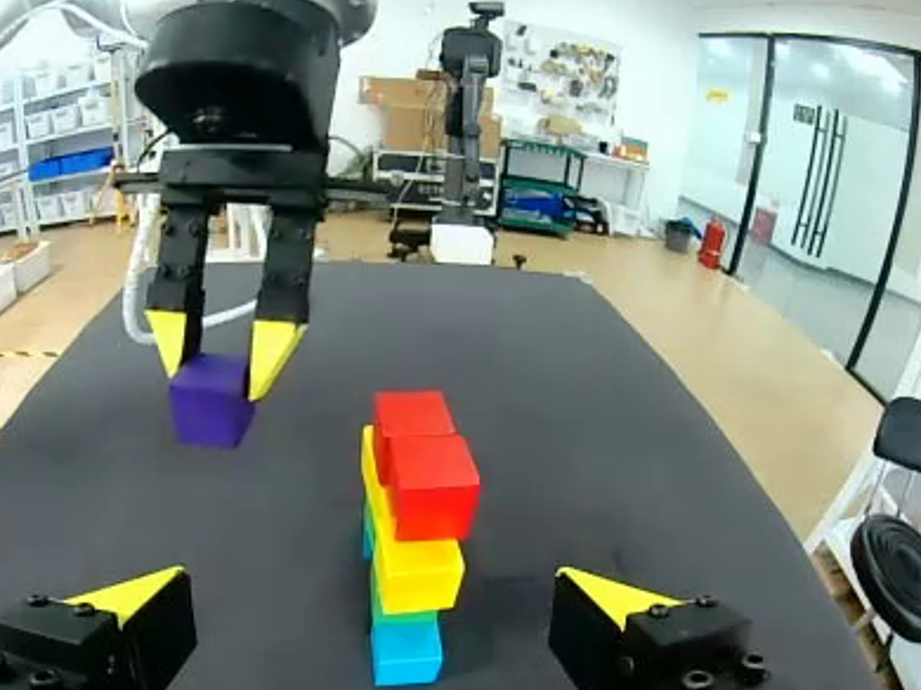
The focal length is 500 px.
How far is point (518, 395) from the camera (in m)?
0.442
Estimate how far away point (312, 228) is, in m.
0.212
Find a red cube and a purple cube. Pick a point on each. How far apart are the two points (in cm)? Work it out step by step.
Red cube: at (435, 483), depth ~ 17.9 cm
Purple cube: at (211, 383), depth ~ 20.1 cm
Difference across the image ~ 9.9 cm
Depth difference = 20.1 - 17.9 = 2.2 cm
Distance = sqrt(difference across the image**2 + depth difference**2) = sqrt(9.9**2 + 2.2**2) = 10.1 cm
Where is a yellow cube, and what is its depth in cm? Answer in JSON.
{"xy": [419, 573], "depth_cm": 18.2}
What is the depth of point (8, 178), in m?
2.409
